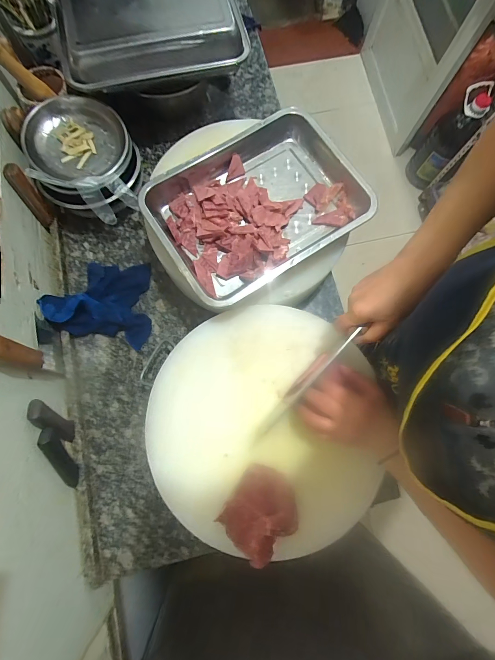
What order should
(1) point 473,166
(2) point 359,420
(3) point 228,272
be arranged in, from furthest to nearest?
(3) point 228,272, (2) point 359,420, (1) point 473,166

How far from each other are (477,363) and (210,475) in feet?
1.221

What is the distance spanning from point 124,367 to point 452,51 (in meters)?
1.706

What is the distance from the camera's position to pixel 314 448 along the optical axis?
45.6cm

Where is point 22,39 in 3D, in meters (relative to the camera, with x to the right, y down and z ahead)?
(-0.450, -0.582, 0.607)

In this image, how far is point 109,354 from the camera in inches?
22.82

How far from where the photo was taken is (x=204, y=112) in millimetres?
711

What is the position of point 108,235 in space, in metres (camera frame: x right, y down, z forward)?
(-0.291, -0.197, 0.634)

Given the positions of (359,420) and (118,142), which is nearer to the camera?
(359,420)

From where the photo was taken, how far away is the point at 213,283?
0.508 meters

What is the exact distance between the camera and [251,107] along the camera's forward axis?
28.26 inches

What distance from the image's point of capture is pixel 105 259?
0.624m

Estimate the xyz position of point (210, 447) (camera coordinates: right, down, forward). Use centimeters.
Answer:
(-5.6, 17.8, 46.0)

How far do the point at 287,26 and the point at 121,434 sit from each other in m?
2.461

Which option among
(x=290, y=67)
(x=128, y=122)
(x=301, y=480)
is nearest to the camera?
(x=301, y=480)

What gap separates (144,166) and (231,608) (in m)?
0.951

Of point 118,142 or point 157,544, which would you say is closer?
point 157,544

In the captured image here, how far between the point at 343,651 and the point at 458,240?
0.666m

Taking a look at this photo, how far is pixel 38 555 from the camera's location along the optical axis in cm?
42.0

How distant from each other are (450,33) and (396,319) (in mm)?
1646

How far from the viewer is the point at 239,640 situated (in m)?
0.557

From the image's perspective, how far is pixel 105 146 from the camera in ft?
1.945
